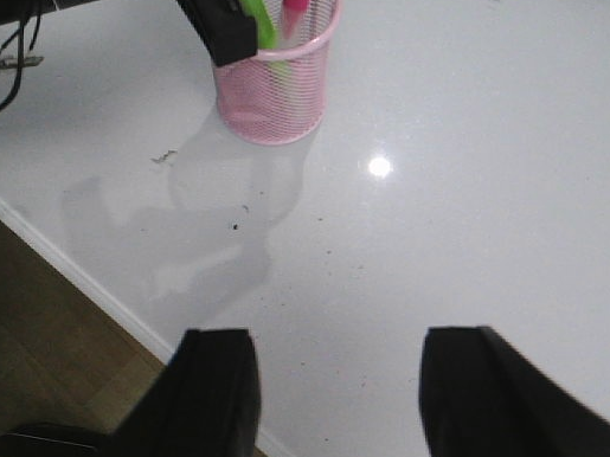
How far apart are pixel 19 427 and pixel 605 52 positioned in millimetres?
1089

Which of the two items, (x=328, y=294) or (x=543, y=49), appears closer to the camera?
(x=328, y=294)

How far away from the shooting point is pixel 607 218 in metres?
0.410

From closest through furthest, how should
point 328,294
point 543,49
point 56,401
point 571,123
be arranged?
point 328,294 < point 571,123 < point 543,49 < point 56,401

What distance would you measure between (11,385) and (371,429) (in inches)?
38.53

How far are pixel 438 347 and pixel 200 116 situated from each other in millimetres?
360

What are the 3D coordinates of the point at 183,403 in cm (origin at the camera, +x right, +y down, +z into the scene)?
(-1.9, 2.7, 9.1)

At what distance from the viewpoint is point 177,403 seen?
0.091 metres

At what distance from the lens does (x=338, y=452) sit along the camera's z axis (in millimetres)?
339

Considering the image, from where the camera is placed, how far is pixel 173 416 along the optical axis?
88 mm

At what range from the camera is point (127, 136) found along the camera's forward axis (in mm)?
424

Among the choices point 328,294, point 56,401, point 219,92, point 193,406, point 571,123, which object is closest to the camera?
point 193,406

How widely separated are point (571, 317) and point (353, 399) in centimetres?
15.3

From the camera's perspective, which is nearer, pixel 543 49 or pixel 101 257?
pixel 101 257

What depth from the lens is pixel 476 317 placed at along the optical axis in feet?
1.233

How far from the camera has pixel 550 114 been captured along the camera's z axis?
44.7cm

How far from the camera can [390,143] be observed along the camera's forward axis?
0.430 metres

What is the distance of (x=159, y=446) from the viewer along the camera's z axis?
0.271 feet

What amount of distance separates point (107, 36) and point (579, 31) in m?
0.388

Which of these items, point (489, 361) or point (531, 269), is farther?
point (531, 269)

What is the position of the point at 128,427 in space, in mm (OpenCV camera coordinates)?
(-25, 29, 87)

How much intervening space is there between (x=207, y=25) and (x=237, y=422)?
193mm

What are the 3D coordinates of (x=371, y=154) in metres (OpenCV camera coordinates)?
(0.049, -0.054, 0.426)
